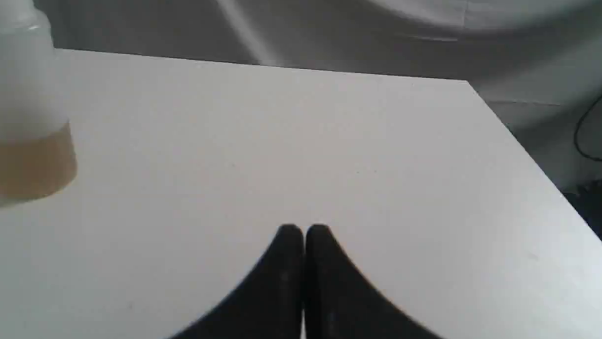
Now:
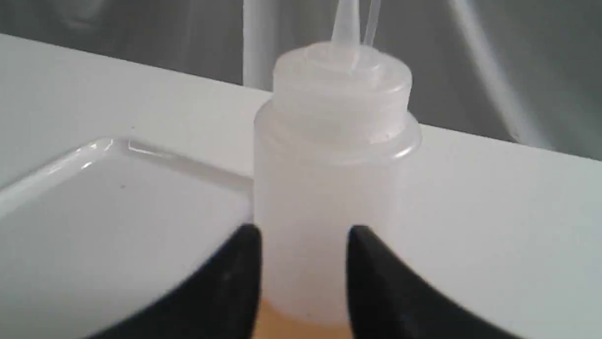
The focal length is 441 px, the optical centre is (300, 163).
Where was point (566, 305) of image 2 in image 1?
[217, 119]
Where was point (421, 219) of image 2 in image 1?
[132, 90]
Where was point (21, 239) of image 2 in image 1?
out of view
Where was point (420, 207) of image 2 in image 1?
[133, 85]
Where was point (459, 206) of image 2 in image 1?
[163, 81]
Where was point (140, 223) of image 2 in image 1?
out of view
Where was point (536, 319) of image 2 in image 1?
[194, 126]
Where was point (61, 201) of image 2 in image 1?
out of view
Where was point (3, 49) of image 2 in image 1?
out of view
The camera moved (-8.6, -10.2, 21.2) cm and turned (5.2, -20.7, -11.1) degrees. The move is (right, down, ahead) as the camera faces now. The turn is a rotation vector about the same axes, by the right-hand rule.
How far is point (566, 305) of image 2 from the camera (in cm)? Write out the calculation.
In image 1: (217, 119)
Lens distortion: small
Corrected for the turn = (217, 119) rotated by (-5.2, 20.7, 11.1) degrees = (383, 160)
Disparity in x = 383 − 566 = -183 px
Pixels from centre = 383 − 300 = 83 px
Depth = (focal length × move right − pixels from centre × move ahead) / disparity = (441 × (-8.6) − 83 × 21.2) / (-183) = (-3792.6 − 1759.6) / (-183) = -5552.2 / (-183) = 30.3 cm
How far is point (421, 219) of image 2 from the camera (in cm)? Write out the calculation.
In image 1: (132, 90)
Lens distortion: small
Corrected for the turn = (132, 90) rotated by (-5.2, 20.7, 11.1) degrees = (311, 120)
Disparity in x = 311 − 421 = -110 px
Pixels from centre = 311 − 300 = 11 px
Depth = (focal length × move right − pixels from centre × move ahead) / disparity = (441 × (-8.6) − 11 × 21.2) / (-110) = (-3792.6 − 233.2) / (-110) = -4025.8 / (-110) = 36.6 cm
